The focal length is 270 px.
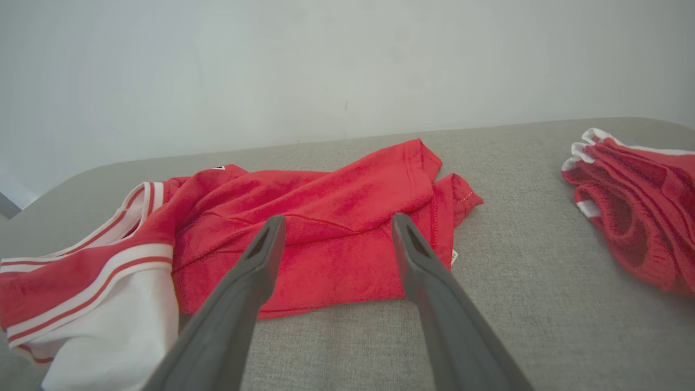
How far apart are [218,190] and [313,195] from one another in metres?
0.08

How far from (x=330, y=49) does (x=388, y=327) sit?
0.46 m

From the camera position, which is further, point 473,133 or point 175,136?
point 175,136

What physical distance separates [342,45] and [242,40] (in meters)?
0.18

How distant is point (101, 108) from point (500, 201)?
2.741 ft

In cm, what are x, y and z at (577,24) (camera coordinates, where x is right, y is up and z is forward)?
(35.0, 29.1, 37.8)

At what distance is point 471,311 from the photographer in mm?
67

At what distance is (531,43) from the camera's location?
0.41m

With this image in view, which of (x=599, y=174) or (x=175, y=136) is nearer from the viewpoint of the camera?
(x=599, y=174)

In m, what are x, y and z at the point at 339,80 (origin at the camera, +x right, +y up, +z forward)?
(-0.016, 0.250, 0.485)

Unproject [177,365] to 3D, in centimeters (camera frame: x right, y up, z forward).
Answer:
(-3.7, -3.3, 5.5)

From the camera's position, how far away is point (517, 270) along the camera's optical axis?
0.609 ft

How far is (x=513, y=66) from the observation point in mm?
430

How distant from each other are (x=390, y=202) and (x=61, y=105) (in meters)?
0.86

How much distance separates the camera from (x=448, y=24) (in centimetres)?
40.7

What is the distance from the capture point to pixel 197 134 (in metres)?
0.60

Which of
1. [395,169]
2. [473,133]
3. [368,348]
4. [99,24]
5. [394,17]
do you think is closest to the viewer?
[368,348]

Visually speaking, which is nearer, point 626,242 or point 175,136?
point 626,242

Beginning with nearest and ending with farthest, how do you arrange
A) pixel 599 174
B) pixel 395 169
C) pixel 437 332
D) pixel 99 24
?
pixel 437 332, pixel 599 174, pixel 395 169, pixel 99 24

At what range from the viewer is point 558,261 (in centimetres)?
18.5

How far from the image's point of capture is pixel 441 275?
3.08 inches

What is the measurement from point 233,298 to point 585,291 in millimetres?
211

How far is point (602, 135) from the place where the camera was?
0.21 metres
